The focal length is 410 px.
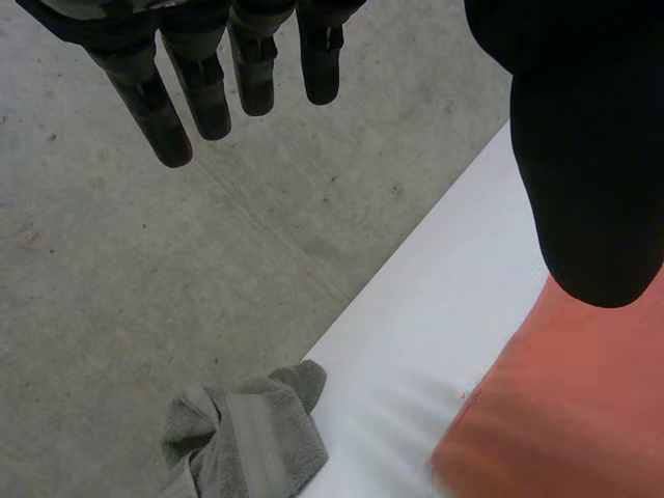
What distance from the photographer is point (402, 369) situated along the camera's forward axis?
1.325 feet

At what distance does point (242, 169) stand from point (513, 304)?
0.462 m

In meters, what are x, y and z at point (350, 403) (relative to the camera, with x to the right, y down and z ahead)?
(0.018, 0.159, 0.429)

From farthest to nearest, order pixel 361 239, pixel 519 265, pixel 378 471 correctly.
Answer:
pixel 361 239 > pixel 519 265 > pixel 378 471

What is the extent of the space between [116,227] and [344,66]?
0.467m

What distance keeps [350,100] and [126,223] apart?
0.424 meters

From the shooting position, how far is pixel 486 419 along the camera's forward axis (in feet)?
0.912

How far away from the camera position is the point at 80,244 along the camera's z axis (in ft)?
1.873

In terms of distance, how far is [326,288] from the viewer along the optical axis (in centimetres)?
68.5

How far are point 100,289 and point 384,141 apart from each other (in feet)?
1.709

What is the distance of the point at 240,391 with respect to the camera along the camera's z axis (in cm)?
44.7

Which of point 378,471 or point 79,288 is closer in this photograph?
point 378,471

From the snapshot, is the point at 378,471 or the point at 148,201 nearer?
the point at 378,471

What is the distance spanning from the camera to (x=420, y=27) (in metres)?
0.781

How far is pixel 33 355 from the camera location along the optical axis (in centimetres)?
54.4

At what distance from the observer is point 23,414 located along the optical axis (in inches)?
21.11

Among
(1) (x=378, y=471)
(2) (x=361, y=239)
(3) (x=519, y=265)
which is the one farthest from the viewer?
(2) (x=361, y=239)

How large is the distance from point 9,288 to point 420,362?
1.777 ft

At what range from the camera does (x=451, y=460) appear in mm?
273

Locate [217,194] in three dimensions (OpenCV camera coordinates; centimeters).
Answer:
(-18.1, -9.1, 63.7)

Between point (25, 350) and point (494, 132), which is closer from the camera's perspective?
point (25, 350)

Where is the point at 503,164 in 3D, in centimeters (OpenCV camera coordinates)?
(26.8, -13.9, 63.8)

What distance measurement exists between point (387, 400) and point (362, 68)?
589mm
